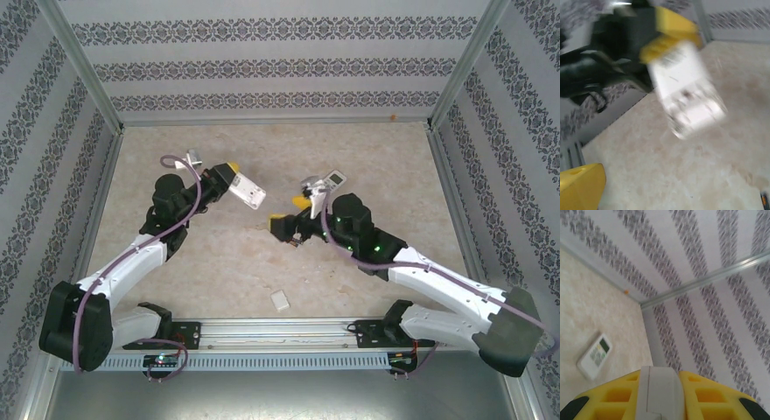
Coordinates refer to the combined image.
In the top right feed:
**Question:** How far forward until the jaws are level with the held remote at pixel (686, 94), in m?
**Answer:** Roughly 0.079 m ahead of the tips.

